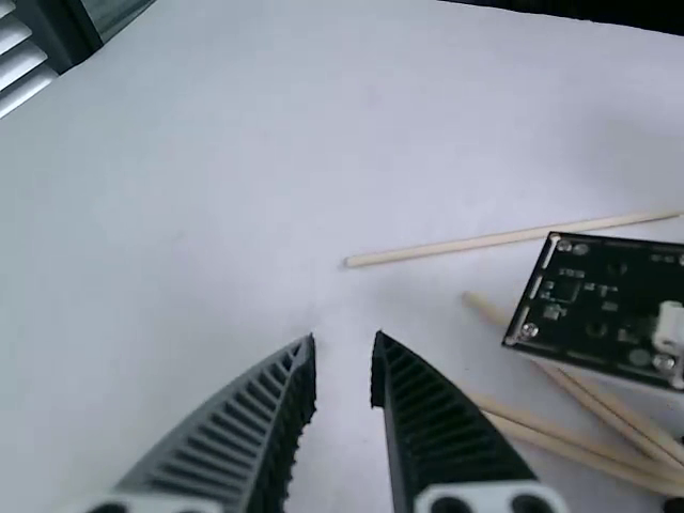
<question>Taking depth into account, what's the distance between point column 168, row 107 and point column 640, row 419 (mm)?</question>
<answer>The distance is about 372 millimeters.</answer>
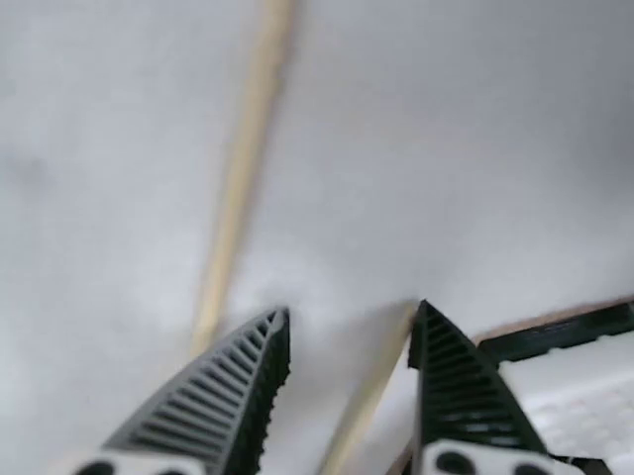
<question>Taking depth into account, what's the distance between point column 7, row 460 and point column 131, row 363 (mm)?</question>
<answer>The distance is about 64 millimeters.</answer>
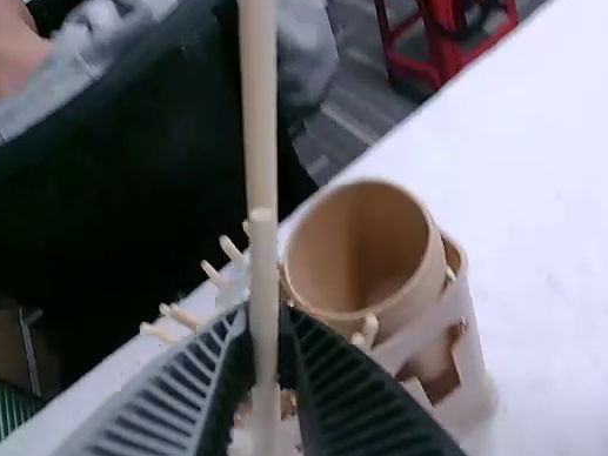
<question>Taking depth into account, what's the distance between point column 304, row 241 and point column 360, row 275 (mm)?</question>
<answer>The distance is about 43 millimeters.</answer>
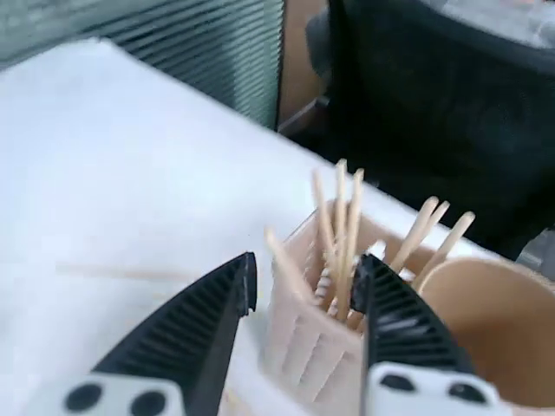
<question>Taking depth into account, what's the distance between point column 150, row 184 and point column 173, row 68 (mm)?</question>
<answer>The distance is about 536 millimeters.</answer>
